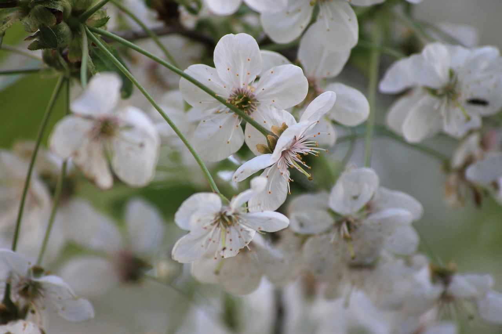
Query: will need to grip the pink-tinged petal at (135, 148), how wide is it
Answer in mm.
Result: roughly 10 millimetres
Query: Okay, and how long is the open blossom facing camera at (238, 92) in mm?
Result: roughly 24 millimetres
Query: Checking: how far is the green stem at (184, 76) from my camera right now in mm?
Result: roughly 128 millimetres
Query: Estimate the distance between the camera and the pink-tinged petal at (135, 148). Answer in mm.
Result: roughly 153 millimetres
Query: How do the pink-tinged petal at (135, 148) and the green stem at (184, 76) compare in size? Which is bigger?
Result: the green stem
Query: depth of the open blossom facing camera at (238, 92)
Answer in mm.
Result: roughly 138 millimetres
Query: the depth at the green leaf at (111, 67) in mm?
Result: roughly 137 millimetres
